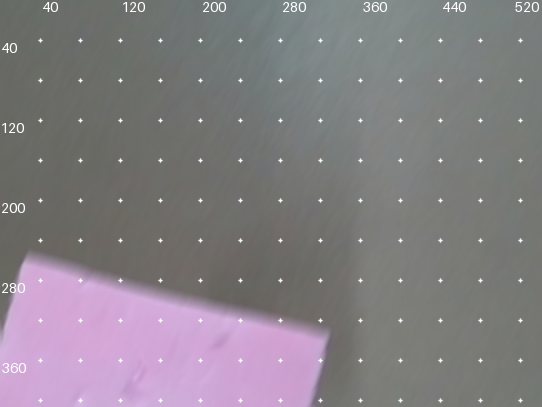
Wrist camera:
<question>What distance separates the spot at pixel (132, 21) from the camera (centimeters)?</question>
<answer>23.2 cm</answer>
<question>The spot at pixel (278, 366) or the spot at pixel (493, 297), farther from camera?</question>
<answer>the spot at pixel (493, 297)</answer>
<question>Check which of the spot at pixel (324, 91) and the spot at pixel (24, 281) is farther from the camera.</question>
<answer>the spot at pixel (324, 91)</answer>
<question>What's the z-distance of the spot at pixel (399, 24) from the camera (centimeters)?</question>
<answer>23.6 cm</answer>
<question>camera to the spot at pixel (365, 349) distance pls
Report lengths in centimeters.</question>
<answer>21.2 cm</answer>
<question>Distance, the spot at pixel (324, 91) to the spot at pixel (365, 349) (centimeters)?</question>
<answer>8.6 cm</answer>
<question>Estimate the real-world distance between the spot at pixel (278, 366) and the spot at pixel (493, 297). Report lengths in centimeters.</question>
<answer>11.6 cm</answer>
